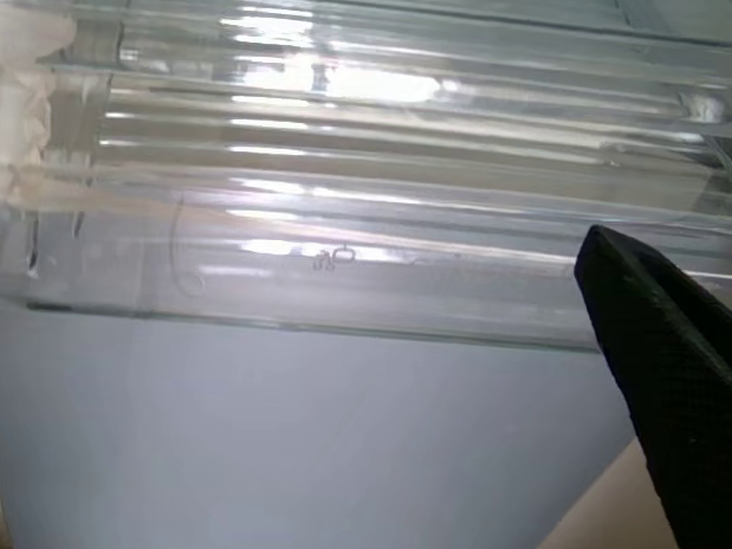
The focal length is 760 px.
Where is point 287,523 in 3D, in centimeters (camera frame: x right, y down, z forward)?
(-9.1, 28.0, 87.5)

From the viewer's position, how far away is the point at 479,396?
2.359 ft

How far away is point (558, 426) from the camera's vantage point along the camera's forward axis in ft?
2.517

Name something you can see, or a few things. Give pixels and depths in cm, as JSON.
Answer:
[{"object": "blue-grey fridge door", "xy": [295, 458], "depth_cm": 76.8}]

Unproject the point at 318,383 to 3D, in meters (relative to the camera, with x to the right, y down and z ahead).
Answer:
(-0.045, 0.094, 0.681)

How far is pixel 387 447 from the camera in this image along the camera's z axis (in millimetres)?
769

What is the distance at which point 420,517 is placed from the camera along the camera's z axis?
2.899 feet

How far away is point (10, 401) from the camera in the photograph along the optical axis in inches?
26.17

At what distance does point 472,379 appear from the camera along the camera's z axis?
696 mm

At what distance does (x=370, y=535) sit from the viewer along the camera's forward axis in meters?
0.913

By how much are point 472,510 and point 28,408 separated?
1.604ft

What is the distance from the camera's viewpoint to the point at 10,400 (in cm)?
66.5
